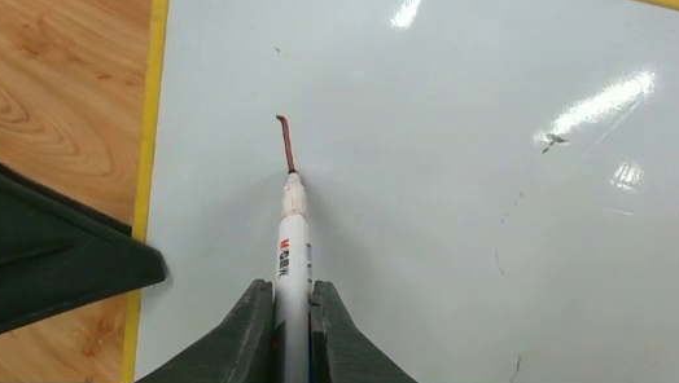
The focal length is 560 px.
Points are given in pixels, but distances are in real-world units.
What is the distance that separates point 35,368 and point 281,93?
266 millimetres

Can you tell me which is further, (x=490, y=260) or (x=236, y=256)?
(x=236, y=256)

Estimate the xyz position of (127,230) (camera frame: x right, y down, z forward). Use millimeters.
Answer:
(-85, 16, 220)

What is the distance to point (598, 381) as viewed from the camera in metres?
0.20

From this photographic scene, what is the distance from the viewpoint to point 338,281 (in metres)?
0.21

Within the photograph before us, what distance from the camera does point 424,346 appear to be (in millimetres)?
209

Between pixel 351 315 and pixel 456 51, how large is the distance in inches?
4.03

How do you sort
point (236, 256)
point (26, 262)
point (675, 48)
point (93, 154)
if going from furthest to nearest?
point (93, 154) > point (236, 256) > point (26, 262) > point (675, 48)

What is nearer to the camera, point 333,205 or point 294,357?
point 294,357

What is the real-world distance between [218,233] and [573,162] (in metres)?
0.12

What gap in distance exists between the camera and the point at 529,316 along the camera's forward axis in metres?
0.20

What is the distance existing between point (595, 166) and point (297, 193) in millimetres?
91

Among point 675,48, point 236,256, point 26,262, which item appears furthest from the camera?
point 236,256

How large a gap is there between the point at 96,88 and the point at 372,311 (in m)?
0.33

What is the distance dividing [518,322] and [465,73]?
90mm

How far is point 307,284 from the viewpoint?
0.460 ft

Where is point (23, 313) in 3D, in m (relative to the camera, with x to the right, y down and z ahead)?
(-0.108, 0.042, 0.184)

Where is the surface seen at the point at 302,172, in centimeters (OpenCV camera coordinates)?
(-1.3, -0.6, 19.2)

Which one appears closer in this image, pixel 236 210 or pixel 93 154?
pixel 236 210

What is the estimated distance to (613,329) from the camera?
189 millimetres

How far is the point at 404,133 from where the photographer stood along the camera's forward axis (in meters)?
0.18

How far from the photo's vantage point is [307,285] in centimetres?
13.9

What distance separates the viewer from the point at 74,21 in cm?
46.9
